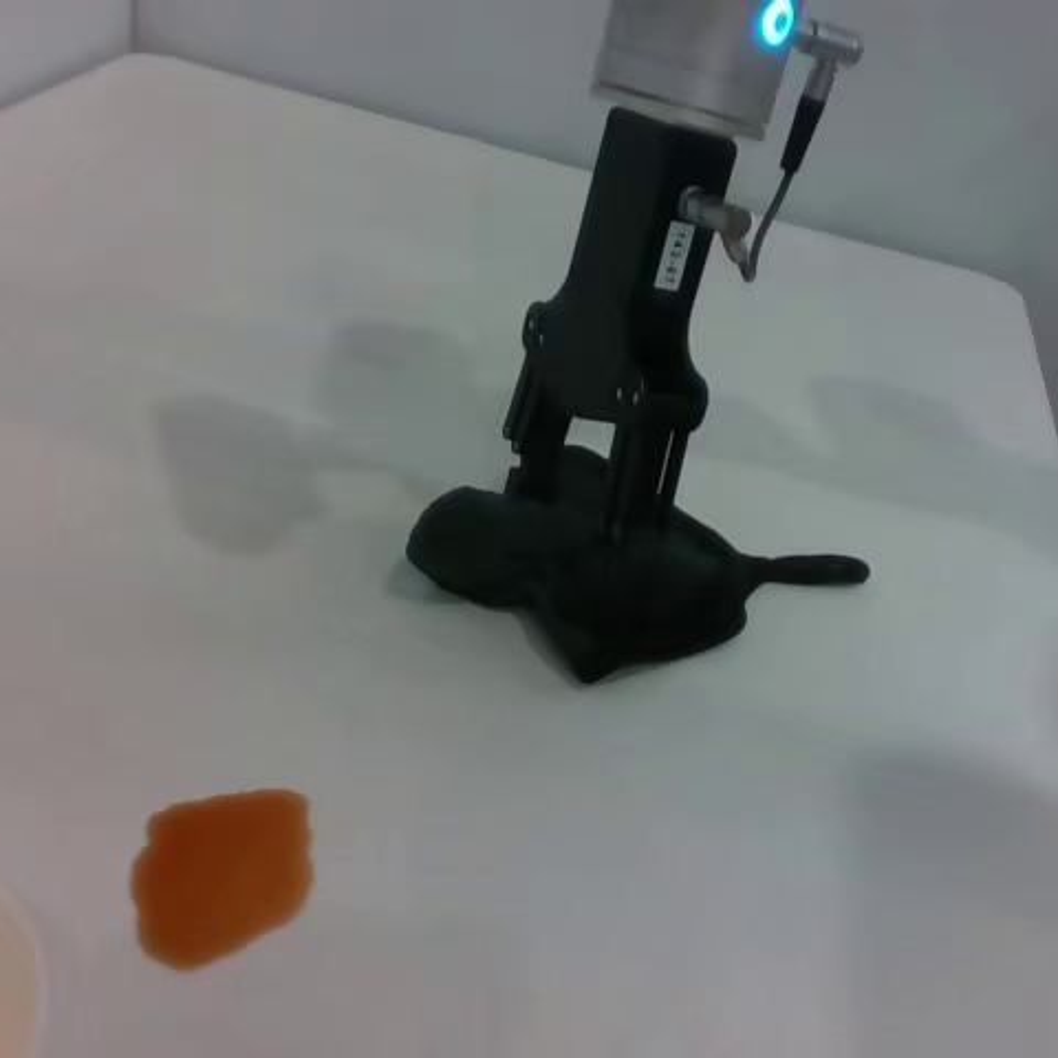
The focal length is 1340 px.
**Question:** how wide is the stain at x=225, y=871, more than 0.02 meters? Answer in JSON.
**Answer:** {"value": true}

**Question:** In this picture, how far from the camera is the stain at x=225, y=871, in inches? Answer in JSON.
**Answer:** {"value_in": 13.7}

